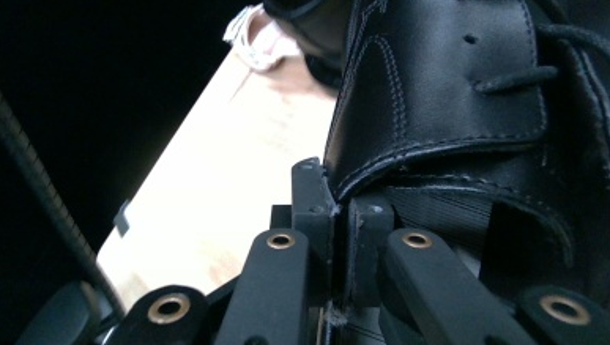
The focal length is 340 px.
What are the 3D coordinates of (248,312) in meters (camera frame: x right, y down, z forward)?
(-0.009, 0.022, 0.054)

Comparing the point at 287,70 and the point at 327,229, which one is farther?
the point at 287,70

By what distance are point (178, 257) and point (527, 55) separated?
43.6cm

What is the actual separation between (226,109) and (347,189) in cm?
44.4

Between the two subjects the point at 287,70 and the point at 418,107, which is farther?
the point at 287,70

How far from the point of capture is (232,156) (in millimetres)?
458

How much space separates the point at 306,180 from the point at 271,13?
15.4cm

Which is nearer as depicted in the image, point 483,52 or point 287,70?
point 483,52

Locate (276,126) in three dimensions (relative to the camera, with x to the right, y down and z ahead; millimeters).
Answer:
(-36, -59, 438)

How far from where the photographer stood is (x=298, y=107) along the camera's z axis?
1.417 feet

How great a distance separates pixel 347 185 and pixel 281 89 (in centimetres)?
39.3

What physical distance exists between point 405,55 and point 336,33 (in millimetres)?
131

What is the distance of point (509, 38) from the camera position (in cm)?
8.9

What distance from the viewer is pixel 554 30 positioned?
9.0 centimetres

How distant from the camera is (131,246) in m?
0.493

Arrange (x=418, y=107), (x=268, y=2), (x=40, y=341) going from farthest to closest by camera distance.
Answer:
(x=40, y=341) → (x=268, y=2) → (x=418, y=107)

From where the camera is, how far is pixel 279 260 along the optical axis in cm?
6.7

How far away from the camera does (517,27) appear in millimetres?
90

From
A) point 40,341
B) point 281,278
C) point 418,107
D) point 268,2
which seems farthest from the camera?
point 40,341

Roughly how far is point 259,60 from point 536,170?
16.45 inches

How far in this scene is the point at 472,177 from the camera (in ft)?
0.262

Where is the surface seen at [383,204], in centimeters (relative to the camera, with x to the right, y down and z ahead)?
(1.9, 0.8, 8.2)

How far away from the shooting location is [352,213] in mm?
82
